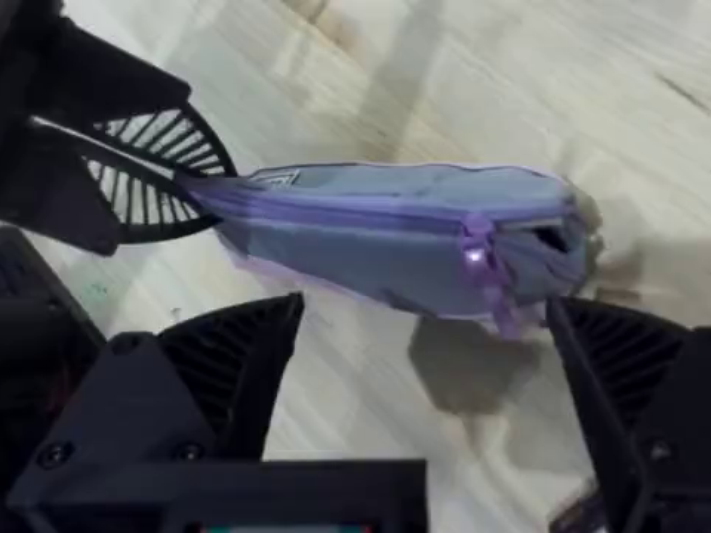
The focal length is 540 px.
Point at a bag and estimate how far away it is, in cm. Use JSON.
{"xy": [454, 242], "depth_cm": 21.4}
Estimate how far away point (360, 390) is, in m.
0.341
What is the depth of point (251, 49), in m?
0.374
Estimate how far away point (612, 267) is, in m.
0.285
